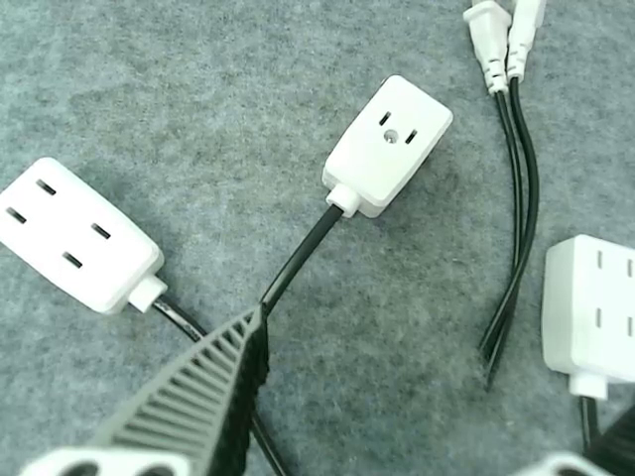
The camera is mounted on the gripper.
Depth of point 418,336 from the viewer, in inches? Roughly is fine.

It's 5 in away.

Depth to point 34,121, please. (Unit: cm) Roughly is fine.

The camera is 14 cm from point 34,121.

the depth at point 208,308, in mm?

It's about 132 mm away.

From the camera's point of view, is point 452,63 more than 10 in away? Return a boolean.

False

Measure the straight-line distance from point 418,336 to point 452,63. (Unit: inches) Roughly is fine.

My estimate is 4 in.

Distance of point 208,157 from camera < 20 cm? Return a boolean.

True

